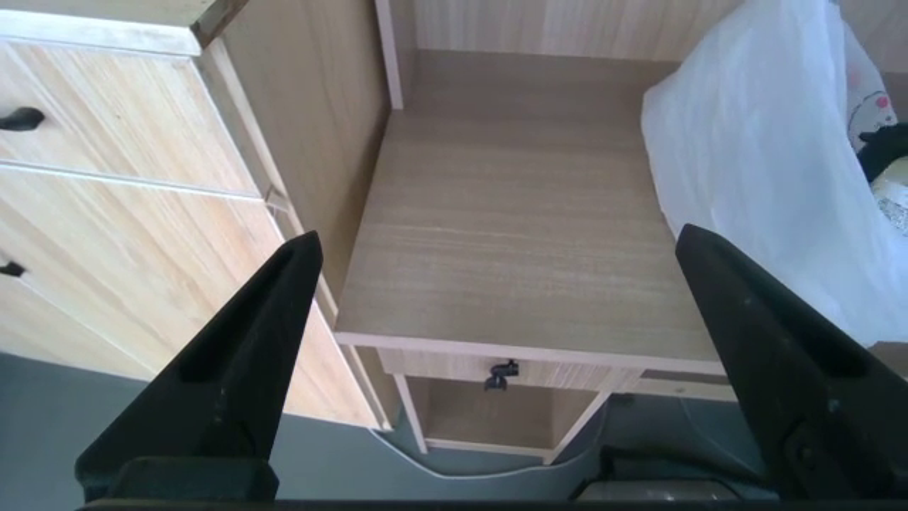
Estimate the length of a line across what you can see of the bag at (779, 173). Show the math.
Real size: about 19.5 cm
Edge pixels: (651, 173), (864, 173)
Size in the image = 864 - 651 = 213 px
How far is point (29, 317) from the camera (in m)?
0.831
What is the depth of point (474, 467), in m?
1.045
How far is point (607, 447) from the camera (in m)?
1.061
